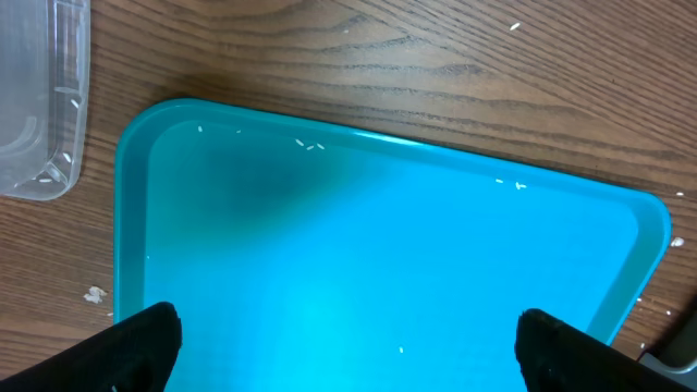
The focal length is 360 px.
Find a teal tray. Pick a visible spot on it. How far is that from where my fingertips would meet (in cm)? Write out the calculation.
Where the fingertips would meet: pixel (346, 322), depth: about 9.5 cm
Teal tray: pixel (352, 257), depth: about 27.2 cm
Forward = object depth - fingertip depth = 27.2 - 9.5 = 17.7 cm
Right of the fingertips: about 0.3 cm
Down from the fingertips: about 1.3 cm
Total distance = sqrt(forward^2 + right^2 + down^2) = sqrt(17.7^2 + 0.3^2 + 1.3^2) = 17.8 cm
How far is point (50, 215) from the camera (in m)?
0.239
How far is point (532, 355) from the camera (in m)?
0.089
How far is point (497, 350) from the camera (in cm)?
32.1
